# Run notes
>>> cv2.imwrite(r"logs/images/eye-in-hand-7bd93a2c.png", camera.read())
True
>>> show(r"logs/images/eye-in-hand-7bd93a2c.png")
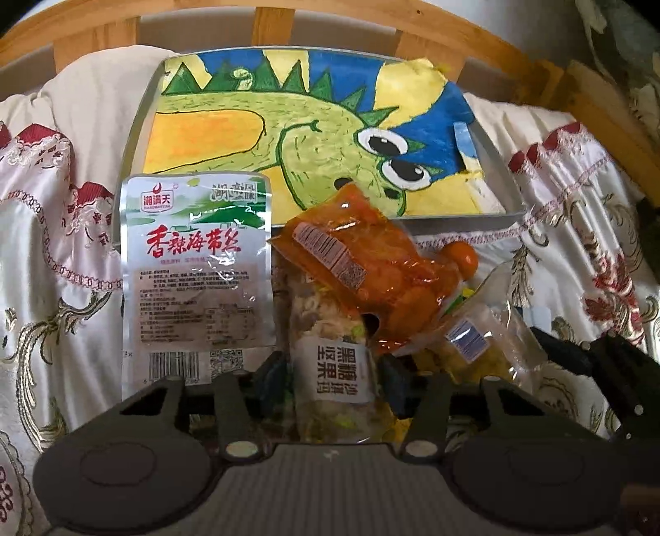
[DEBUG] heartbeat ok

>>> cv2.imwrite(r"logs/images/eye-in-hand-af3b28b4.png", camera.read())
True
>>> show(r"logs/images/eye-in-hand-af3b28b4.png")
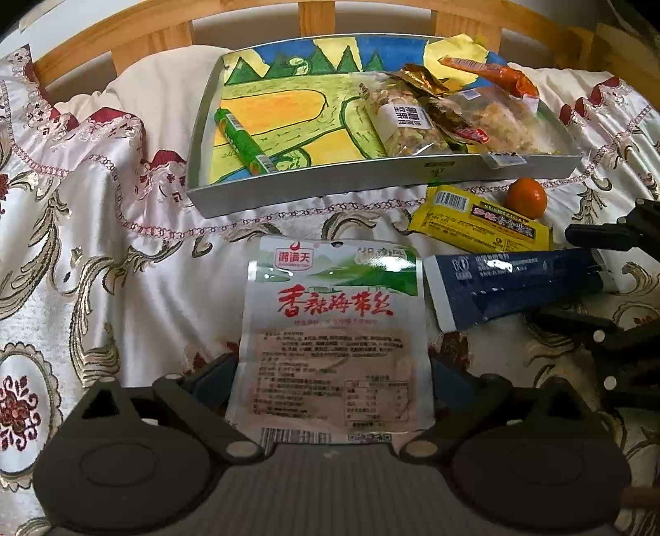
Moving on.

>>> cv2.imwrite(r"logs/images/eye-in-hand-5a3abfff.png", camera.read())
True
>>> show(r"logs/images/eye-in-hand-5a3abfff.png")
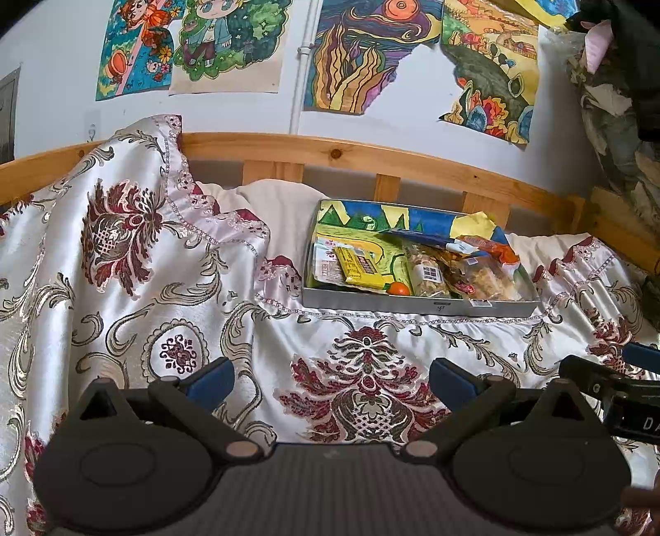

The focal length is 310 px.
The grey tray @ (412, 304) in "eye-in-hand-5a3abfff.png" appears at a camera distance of 383 mm.
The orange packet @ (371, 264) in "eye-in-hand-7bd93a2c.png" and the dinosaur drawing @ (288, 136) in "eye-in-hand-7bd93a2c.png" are 170 mm apart.
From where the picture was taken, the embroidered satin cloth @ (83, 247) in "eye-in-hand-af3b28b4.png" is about 148 mm away.
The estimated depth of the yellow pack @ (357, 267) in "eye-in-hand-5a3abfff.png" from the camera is 394 mm.
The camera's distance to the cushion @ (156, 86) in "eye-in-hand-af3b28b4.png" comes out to 240 mm.
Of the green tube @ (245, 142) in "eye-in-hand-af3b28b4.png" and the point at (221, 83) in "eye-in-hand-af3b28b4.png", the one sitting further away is the point at (221, 83) in "eye-in-hand-af3b28b4.png".
